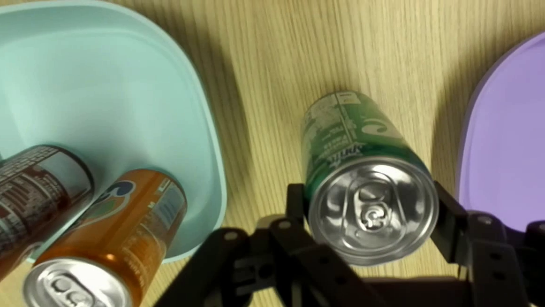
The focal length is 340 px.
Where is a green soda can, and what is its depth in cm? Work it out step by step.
Location: (353, 135)
Endpoints: (304, 184), (428, 170)
Apparent size = √((428 - 304)² + (184 - 170)²) = 125 px
Physical size ≈ 5.2 cm
Depth = focal length × physical size / apparent size = 340 × 5.2 / 125 = 14.1 cm
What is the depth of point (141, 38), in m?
0.224
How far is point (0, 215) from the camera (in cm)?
18.6
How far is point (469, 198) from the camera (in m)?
0.276
